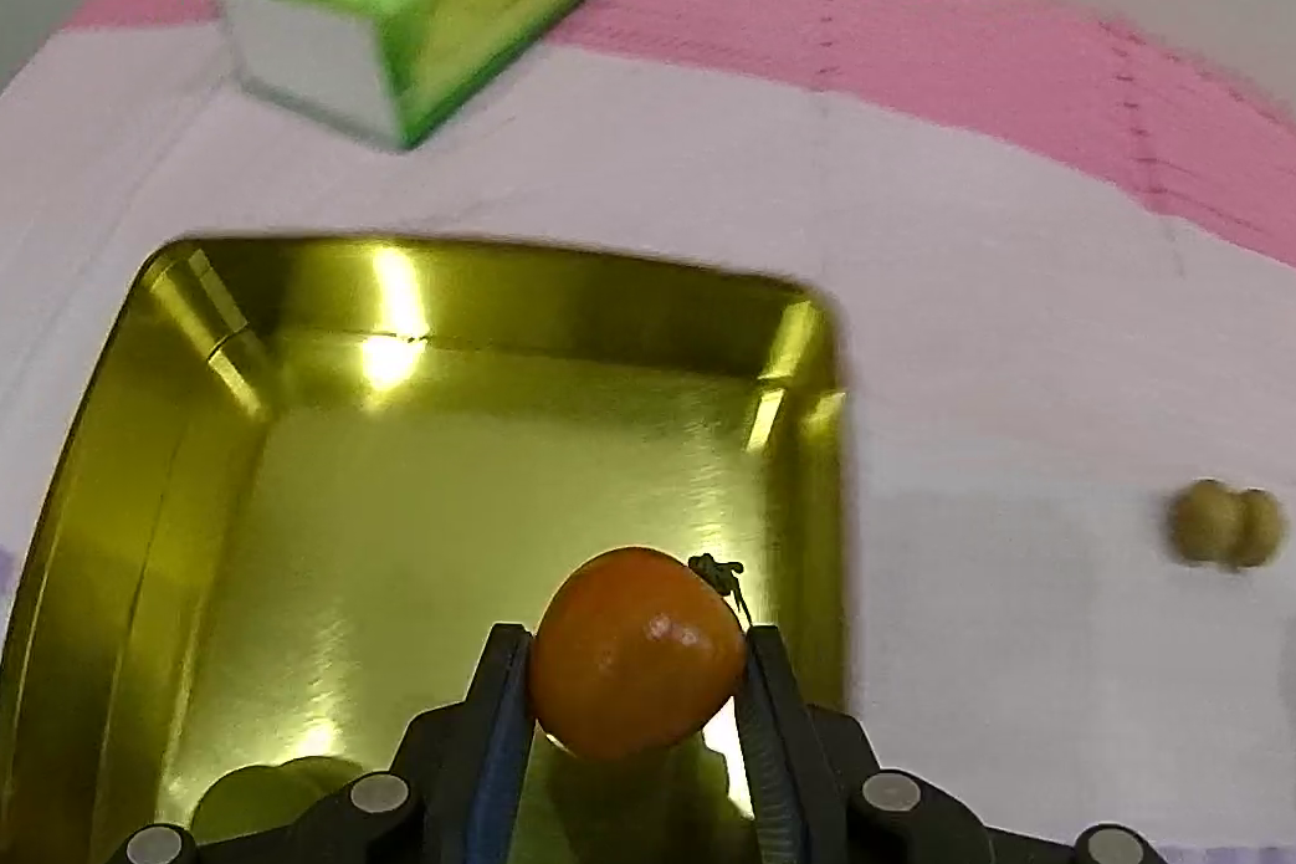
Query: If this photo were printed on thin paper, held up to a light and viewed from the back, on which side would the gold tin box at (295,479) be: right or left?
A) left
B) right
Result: B)
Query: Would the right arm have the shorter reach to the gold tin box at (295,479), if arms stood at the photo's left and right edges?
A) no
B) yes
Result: A)
